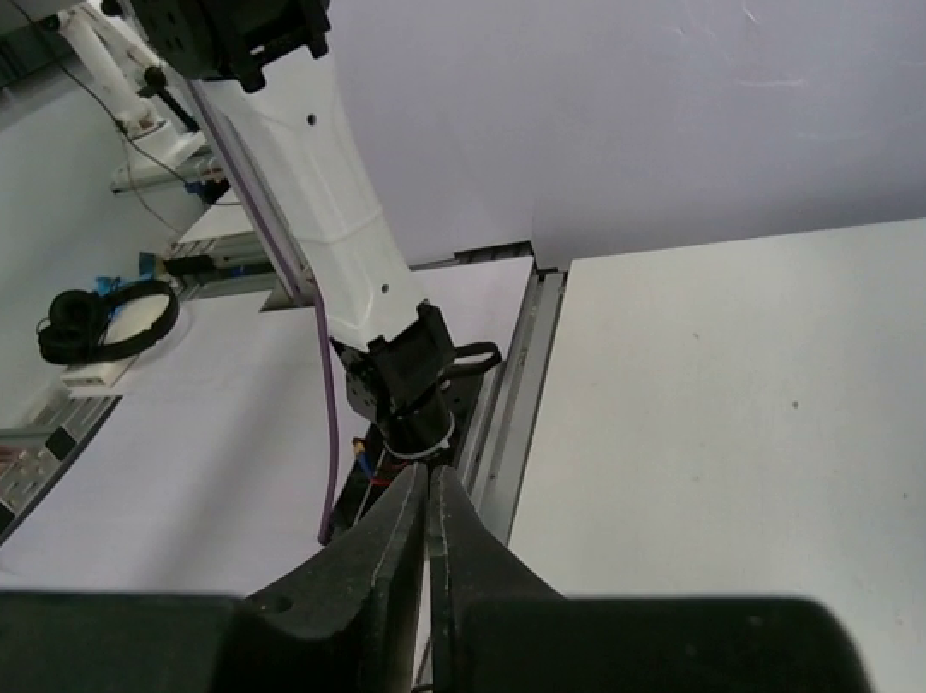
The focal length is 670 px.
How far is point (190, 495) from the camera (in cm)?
66.4
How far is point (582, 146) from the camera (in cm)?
70.3
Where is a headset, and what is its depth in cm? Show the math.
Location: (71, 341)
Edges: (38, 332), (178, 314)
Size in the image = √((178 - 38)² + (332 - 314)²) = 141 px
Physical size ≈ 17.8 cm
Distance from the camera = focal length × physical size / size in the image = 670 × 17.8 / 141 = 84.6 cm
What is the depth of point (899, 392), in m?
0.495
